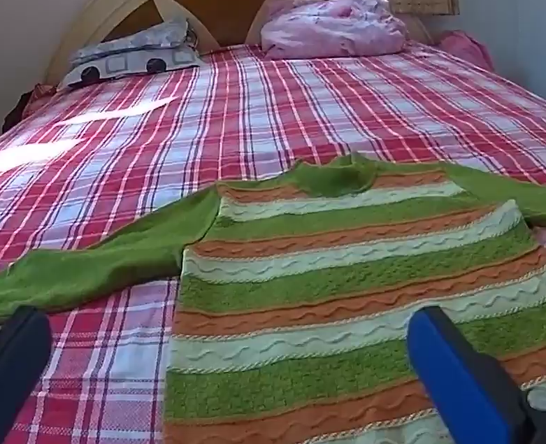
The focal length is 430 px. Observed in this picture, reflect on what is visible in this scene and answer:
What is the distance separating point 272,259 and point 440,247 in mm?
192

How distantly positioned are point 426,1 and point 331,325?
1924 millimetres

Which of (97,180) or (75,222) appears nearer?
(75,222)

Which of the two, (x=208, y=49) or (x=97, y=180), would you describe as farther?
(x=208, y=49)

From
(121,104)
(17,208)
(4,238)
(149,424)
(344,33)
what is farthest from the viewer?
(344,33)

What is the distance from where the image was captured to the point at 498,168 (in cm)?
62.9

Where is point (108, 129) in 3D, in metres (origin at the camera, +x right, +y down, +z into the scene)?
(-0.409, -0.230, 0.995)

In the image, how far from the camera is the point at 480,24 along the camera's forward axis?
1.974 metres

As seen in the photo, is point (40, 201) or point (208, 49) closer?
point (40, 201)

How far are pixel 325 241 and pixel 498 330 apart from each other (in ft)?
0.748

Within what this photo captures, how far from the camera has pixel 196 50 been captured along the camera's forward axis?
186.5 cm

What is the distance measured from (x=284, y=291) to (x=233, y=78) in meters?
1.040

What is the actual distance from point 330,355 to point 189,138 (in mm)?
623

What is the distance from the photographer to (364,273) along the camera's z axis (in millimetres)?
438

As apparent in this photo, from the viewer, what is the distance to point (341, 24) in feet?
4.943

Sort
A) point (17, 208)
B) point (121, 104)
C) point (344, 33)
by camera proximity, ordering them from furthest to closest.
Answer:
point (344, 33) → point (121, 104) → point (17, 208)

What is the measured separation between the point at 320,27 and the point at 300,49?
129 mm

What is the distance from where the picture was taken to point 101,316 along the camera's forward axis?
0.420m

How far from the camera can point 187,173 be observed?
70.5 centimetres

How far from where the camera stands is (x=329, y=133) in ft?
2.697

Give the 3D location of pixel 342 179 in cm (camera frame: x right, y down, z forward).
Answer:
(10.0, -6.0, 61.1)

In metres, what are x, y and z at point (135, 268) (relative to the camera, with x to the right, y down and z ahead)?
(-0.154, 0.054, 0.466)

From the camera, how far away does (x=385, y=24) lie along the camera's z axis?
1490 millimetres
